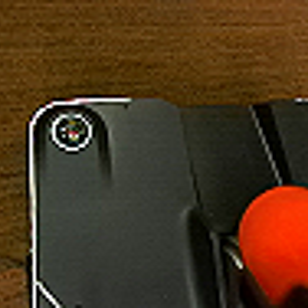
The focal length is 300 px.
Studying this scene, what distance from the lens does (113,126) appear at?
0.477m

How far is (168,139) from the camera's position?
48.8cm

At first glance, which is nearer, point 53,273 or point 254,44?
point 53,273

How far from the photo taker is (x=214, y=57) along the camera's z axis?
75.3cm

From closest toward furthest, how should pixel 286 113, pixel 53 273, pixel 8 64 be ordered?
pixel 53 273
pixel 286 113
pixel 8 64

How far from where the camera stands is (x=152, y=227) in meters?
0.435

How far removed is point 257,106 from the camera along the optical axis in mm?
612

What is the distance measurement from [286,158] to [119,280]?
1.177ft

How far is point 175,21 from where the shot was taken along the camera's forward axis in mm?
820

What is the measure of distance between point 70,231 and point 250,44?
64.4 cm

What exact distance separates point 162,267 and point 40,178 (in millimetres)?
206

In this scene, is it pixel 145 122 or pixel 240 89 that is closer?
pixel 145 122

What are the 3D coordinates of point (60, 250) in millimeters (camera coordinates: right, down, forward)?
(-119, 126, 413)

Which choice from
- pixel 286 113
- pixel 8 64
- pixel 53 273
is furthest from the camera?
pixel 8 64

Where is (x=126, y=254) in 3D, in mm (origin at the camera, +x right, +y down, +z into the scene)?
(-37, 138, 421)

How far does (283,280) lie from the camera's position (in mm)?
144

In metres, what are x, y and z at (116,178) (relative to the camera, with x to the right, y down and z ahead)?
(-0.053, 0.036, 0.452)

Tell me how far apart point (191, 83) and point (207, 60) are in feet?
0.322

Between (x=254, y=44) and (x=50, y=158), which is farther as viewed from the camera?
(x=254, y=44)

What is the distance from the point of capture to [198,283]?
0.408 metres

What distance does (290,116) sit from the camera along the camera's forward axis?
578 mm

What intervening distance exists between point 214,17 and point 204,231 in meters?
0.654

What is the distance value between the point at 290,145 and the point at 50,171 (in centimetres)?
42.0
